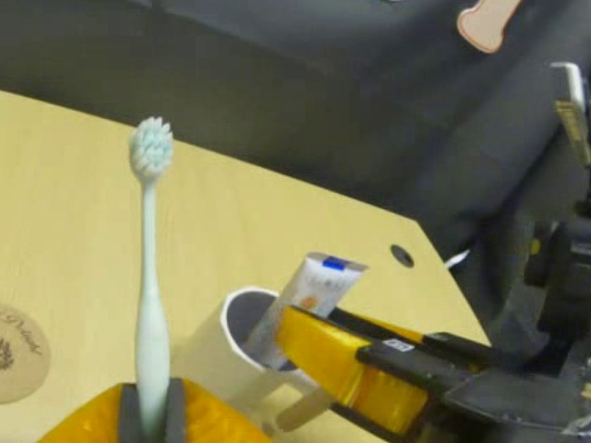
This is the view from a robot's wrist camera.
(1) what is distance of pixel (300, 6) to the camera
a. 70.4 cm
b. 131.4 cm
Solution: a.
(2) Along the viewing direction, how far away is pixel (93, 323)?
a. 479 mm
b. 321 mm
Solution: b.
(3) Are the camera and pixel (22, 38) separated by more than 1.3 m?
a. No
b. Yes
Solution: a.
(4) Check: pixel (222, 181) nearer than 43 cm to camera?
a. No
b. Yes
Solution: a.
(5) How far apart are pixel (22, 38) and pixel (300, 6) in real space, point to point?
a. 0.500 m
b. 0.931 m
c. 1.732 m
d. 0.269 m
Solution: a.
